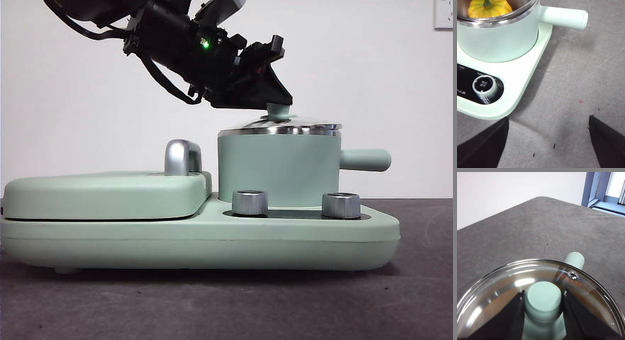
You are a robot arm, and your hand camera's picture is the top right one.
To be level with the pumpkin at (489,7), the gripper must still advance 19.7 cm.
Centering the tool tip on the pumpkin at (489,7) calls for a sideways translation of 10.2 cm left.
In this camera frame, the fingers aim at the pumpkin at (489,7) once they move up.
